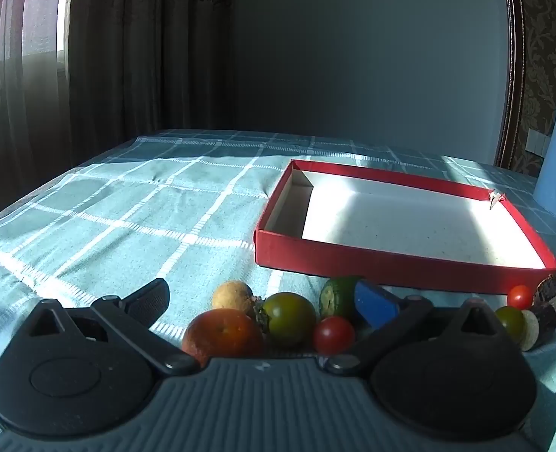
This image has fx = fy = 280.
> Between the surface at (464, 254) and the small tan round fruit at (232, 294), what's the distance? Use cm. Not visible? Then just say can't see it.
Roughly 23.8 centimetres in a straight line.
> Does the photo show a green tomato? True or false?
True
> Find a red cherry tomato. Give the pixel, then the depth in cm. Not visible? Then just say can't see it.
(333, 335), 14.3 centimetres
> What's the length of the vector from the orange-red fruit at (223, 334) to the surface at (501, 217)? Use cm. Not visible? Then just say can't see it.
I'd say 38.2 centimetres.
